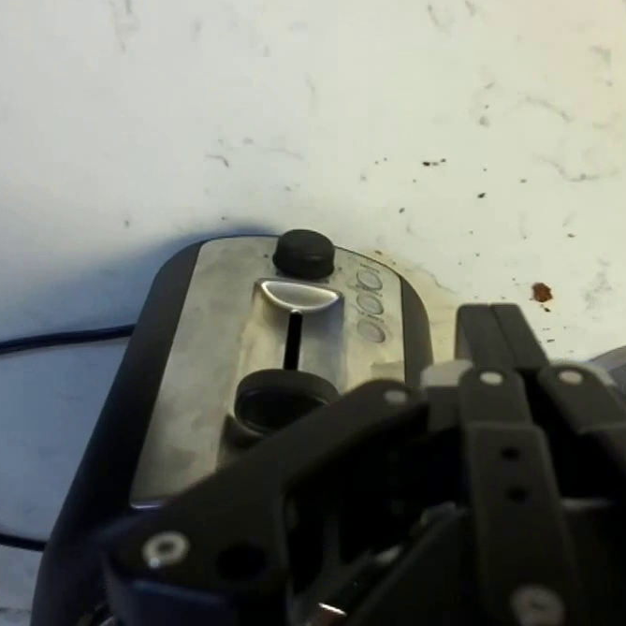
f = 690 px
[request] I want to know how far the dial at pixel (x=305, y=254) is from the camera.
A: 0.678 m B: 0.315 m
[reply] B
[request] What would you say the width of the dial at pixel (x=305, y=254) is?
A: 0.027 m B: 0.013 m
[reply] A
